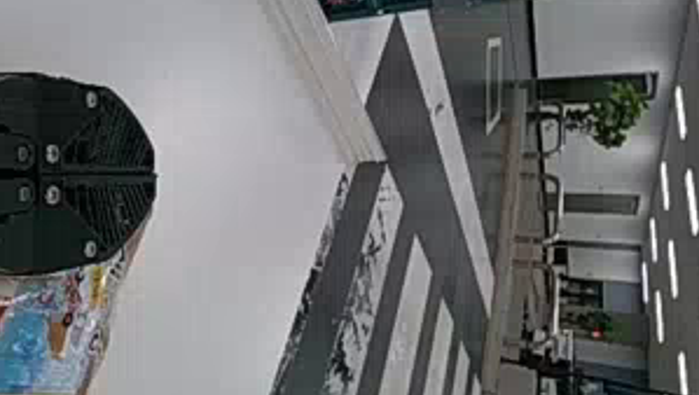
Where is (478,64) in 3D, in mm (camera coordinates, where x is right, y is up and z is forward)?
(1338, 1408, 5379)

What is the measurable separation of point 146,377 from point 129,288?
0.199 feet

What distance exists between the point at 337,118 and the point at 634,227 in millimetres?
13697

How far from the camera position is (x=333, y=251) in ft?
7.517

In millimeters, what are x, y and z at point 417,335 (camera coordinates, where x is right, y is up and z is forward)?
(451, -937, 3557)

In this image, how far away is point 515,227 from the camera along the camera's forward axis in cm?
703.3

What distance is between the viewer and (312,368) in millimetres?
2156

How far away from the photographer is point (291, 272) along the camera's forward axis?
1.580ft

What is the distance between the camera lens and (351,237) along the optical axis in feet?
8.171

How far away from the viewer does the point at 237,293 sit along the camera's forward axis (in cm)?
40.3

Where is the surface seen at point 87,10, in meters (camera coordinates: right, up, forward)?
(-0.144, 0.103, 0.264)

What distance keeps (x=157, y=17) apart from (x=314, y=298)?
75.21 inches

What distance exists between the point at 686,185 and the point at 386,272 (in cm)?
799.7

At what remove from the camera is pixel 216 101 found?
0.369 metres

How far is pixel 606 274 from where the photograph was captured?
518.07 inches

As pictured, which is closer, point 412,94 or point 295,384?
point 295,384

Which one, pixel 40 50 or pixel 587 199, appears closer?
pixel 40 50

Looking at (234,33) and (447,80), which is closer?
(234,33)

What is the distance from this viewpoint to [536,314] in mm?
9150

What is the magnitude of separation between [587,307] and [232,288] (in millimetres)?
14551

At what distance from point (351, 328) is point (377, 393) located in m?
0.584

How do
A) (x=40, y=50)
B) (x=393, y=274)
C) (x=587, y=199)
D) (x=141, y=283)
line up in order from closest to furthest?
(x=40, y=50) < (x=141, y=283) < (x=393, y=274) < (x=587, y=199)

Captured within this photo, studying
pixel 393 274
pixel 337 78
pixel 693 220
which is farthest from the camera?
pixel 693 220
